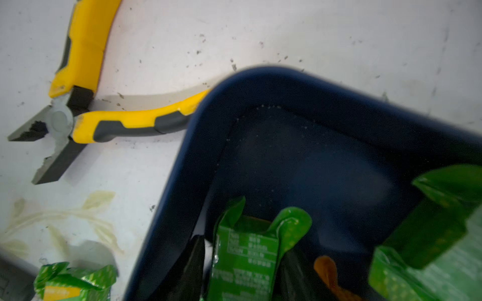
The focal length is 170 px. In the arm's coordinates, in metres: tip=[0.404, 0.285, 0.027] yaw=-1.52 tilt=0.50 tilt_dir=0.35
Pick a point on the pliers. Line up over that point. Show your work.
Pliers: at (76, 127)
Where the gripper would land: (239, 244)
Gap right in the picture ~ -0.096 m
Gap up in the picture ~ 0.062 m
Picture right, in the arm's axes = (cos(yaw), sin(yaw)) = (cos(-1.52), sin(-1.52)) = (0.051, -0.999)
Picture up, in the arm's axes = (-sin(yaw), cos(yaw)) = (0.999, 0.051)
Move = gap right * picture right + gap up * picture up = -0.096 * (0.051, -0.999) + 0.062 * (0.999, 0.051) = (0.057, 0.099) m
Target = tip + move = (0.404, 0.285) + (0.057, 0.099) = (0.461, 0.384) m
Distance to move = sqrt(0.057**2 + 0.099**2) = 0.114 m
Lined up before the move (within 0.02 m)? 0.114 >= 0.02, so no
